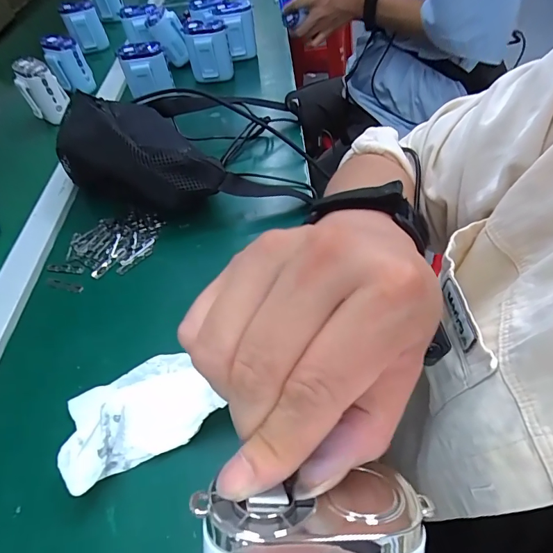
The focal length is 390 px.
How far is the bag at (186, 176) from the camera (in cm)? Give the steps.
Opposite edges: (73, 182), (305, 192)
Actual size ≈ 28.1 cm
Apparent size = √((305 - 73)² + (192 - 182)²) = 232 px
Distance from the camera = focal length · actual size / apparent size = 390 · 28.1 / 232 = 47.2 cm
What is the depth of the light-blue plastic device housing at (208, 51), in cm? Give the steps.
Opposite edges: (197, 19), (210, 83)
Actual size ≈ 10.6 cm
Apparent size = √((210 - 197)² + (83 - 19)²) = 65 px
Distance from the camera = focal length · actual size / apparent size = 390 · 10.6 / 65 = 63.6 cm
